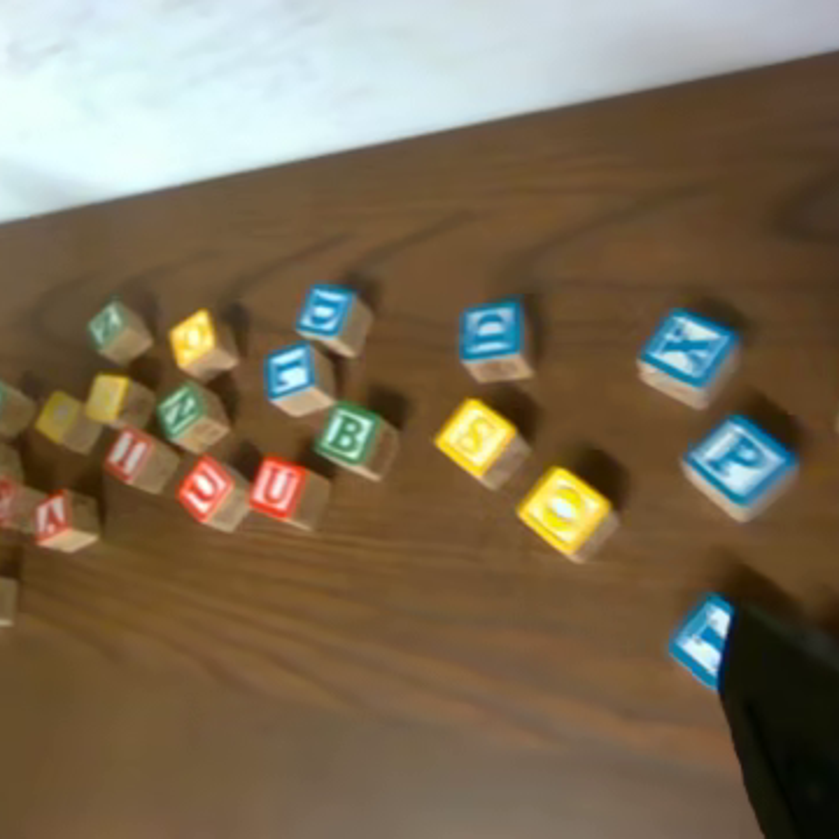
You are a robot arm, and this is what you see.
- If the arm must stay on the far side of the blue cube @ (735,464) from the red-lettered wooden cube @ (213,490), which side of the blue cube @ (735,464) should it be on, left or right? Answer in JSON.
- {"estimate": "right"}
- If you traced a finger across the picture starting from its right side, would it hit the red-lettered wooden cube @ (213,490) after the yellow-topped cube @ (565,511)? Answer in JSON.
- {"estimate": "yes"}
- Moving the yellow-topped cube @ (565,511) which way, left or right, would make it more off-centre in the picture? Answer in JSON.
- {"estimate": "right"}
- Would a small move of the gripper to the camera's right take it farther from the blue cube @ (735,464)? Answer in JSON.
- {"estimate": "no"}
